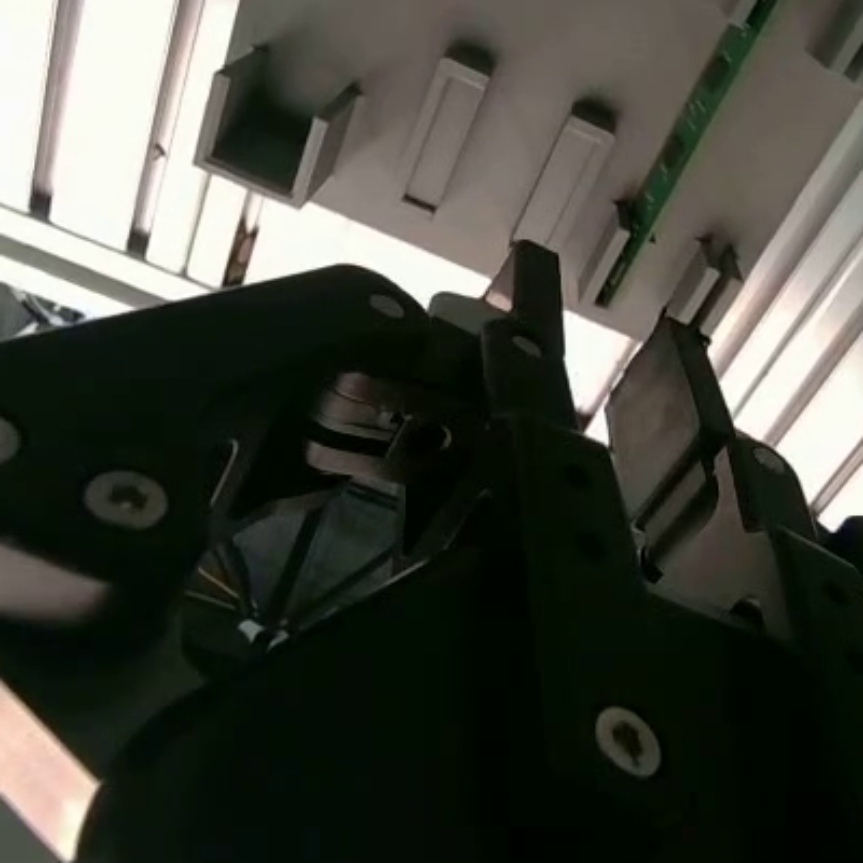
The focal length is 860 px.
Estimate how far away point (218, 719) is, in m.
0.060
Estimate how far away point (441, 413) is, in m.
0.117
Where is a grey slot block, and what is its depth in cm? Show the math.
Pixel: (460, 85)
Edges: (414, 206), (472, 48)
Span in the image = √((472 − 414)² + (206 − 48)²) = 168 px
True span ≈ 5.9 cm
Depth = focal length × true span / span in the image = 860 × 5.9 / 168 = 30.2 cm
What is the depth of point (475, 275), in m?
0.346
